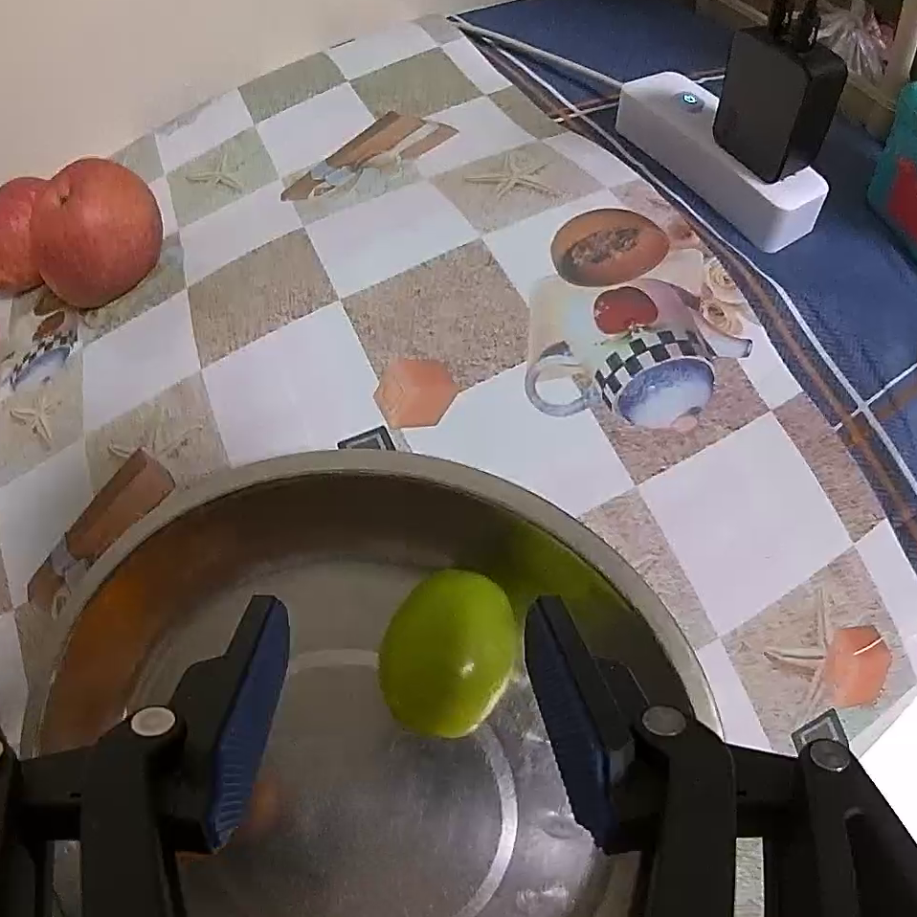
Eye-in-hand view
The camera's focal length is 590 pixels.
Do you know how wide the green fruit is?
37 mm
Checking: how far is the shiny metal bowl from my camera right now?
153 mm
